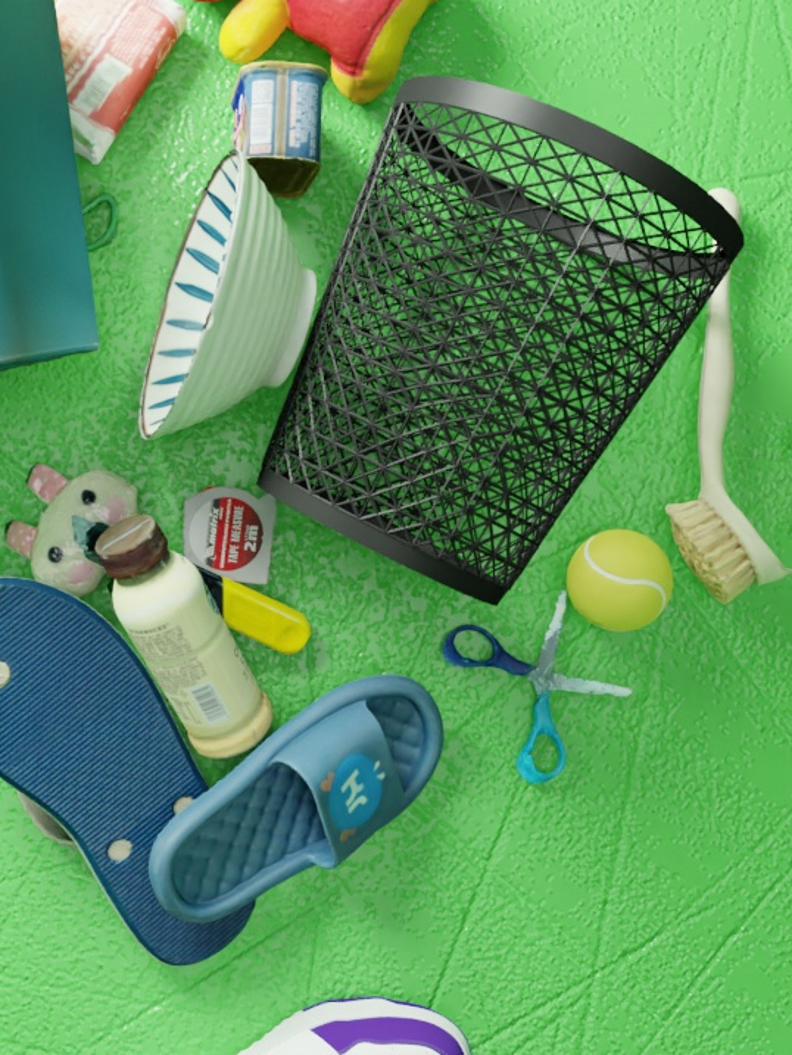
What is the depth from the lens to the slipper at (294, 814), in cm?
84.0
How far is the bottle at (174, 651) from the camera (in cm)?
82.4
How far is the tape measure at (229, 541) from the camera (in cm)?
87.6
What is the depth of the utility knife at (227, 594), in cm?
85.2
